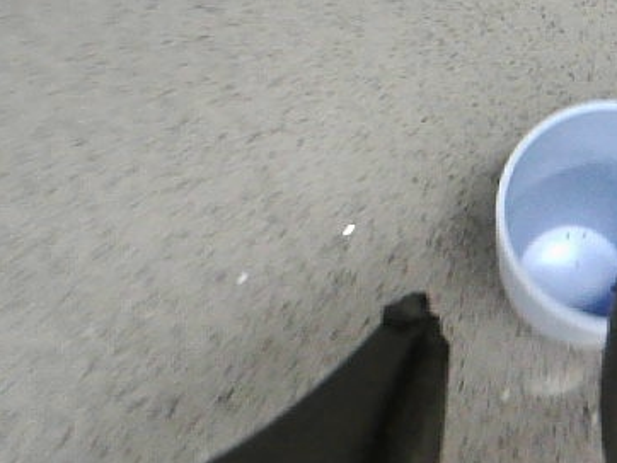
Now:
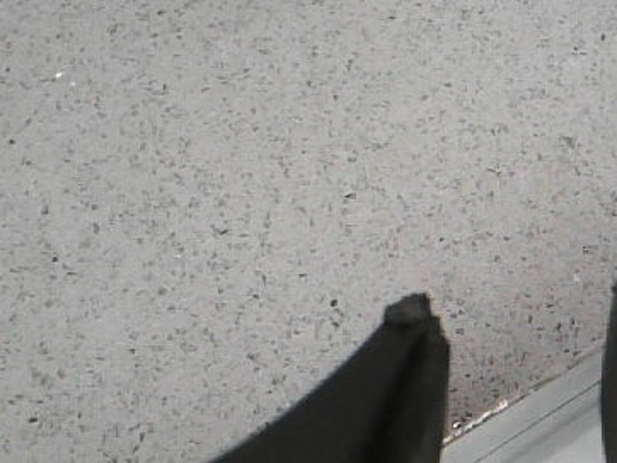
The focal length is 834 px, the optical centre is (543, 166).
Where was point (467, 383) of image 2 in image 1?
out of view
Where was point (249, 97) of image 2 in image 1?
out of view
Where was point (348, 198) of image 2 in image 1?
out of view
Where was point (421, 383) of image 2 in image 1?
on the gripper
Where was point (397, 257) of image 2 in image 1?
out of view
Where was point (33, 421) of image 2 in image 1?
out of view
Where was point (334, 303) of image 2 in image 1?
out of view
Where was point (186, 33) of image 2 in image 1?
out of view
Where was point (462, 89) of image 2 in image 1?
out of view
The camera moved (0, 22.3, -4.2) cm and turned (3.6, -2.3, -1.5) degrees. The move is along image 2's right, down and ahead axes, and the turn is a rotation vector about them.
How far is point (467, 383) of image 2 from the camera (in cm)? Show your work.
Match in image 1: out of view, so can't triangulate
Depth by eye ≈ 29.6 cm
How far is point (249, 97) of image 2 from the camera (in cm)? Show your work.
Match in image 1: out of view, so can't triangulate
Depth by eye ≈ 33.6 cm
